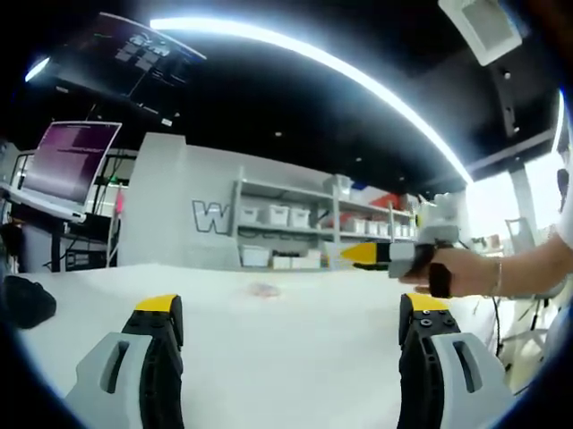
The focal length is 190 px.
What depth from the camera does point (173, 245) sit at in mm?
2307

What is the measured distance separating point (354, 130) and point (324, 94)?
0.877 metres

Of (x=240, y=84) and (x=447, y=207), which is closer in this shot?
(x=447, y=207)

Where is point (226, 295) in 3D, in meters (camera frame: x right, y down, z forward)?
(-0.157, 0.199, 0.420)

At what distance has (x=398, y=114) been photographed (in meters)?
2.253

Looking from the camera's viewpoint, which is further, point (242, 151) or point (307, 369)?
point (242, 151)

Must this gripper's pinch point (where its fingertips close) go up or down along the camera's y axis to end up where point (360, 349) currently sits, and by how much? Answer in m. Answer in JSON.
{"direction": "down", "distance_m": 0.091}

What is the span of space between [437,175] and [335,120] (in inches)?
128.17

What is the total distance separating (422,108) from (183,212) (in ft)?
13.009

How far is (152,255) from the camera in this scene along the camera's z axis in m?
2.086

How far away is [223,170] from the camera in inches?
116.38

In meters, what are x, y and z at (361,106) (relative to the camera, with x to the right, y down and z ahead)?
(1.007, -1.519, 2.231)

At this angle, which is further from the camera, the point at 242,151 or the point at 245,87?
the point at 242,151

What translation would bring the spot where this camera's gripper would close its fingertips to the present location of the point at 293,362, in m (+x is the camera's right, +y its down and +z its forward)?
(0.006, 0.084, 0.010)

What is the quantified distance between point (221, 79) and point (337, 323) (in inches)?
100.65

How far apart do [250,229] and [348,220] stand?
174.3 centimetres

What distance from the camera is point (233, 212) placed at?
9.405 ft

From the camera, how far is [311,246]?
3401mm

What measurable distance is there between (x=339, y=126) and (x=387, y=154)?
4.071 feet

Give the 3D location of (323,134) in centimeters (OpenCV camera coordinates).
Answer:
(54.1, -127.7, 281.1)

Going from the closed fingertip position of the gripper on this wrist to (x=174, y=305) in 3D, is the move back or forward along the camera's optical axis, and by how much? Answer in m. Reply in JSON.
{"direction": "back", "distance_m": 0.036}

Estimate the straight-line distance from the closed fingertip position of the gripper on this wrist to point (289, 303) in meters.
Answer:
0.303

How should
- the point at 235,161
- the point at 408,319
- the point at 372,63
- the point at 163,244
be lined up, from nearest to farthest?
the point at 408,319 < the point at 372,63 < the point at 163,244 < the point at 235,161

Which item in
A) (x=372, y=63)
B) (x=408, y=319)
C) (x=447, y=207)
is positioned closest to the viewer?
(x=408, y=319)

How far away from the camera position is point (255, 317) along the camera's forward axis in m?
0.270

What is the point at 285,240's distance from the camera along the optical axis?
3206 mm

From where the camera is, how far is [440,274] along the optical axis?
0.198m
